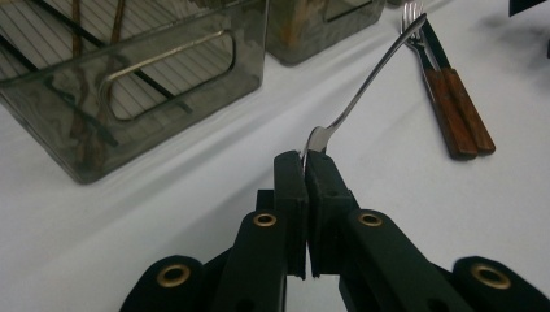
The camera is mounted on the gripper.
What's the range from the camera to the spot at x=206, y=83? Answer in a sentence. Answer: It's 7.2 in away.
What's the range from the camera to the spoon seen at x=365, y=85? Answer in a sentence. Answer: It's 9.5 in away.
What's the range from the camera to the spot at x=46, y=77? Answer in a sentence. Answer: It's 4.5 in away.
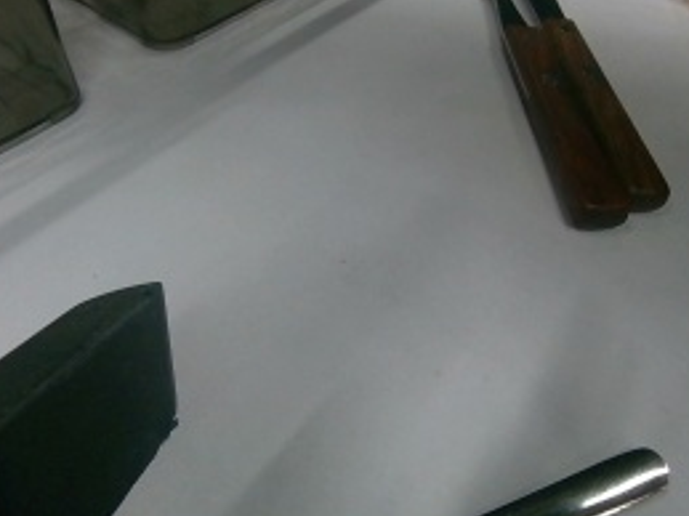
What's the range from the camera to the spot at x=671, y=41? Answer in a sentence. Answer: It's 9.4 in away.
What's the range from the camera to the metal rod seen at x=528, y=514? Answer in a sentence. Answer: It's 4.5 in away.
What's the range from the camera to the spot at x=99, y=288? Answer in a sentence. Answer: It's 5.7 in away.
